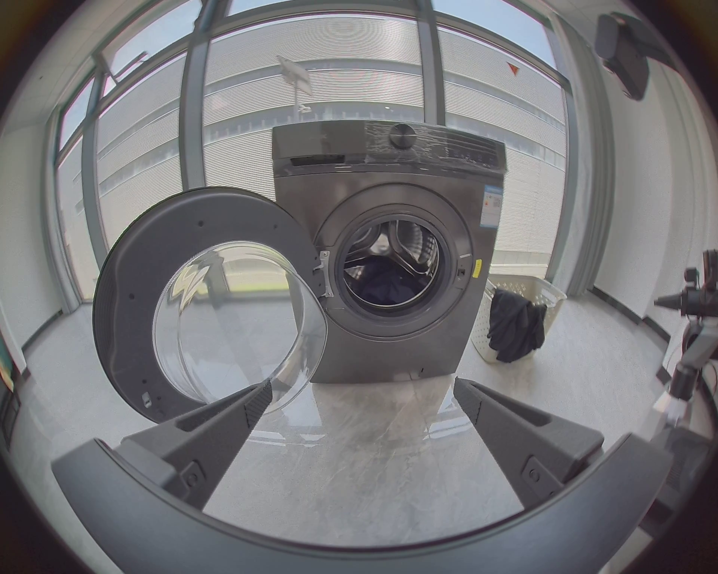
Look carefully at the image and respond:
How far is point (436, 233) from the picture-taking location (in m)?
0.460

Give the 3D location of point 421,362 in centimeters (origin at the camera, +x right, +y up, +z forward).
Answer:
(23.2, -28.1, 66.6)

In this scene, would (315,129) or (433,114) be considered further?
(433,114)

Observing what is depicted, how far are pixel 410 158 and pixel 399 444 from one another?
784mm

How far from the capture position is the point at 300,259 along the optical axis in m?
0.386

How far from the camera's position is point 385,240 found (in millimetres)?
747

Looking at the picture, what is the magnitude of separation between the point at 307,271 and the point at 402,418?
1.887 feet

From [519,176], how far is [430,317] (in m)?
1.482

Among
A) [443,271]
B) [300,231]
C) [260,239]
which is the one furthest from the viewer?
[443,271]

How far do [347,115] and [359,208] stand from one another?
0.902 meters

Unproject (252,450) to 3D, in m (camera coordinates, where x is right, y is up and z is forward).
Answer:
(-0.332, -0.519, 0.451)

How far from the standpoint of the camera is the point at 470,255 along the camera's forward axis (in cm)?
49.3

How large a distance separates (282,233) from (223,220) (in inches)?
4.40

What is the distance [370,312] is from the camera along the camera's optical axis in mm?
587

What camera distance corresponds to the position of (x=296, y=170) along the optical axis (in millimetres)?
381

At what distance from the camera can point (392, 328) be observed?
0.592 metres

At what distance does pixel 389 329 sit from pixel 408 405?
31.2 cm

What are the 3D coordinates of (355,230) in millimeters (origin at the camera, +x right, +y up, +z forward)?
(-8, 132, 452)

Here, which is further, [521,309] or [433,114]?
[433,114]

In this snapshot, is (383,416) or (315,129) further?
(383,416)

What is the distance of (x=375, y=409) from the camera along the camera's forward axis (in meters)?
0.616

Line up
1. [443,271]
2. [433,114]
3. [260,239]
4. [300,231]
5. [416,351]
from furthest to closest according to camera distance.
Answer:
[433,114], [416,351], [443,271], [300,231], [260,239]

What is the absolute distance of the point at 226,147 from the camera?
90.2 centimetres
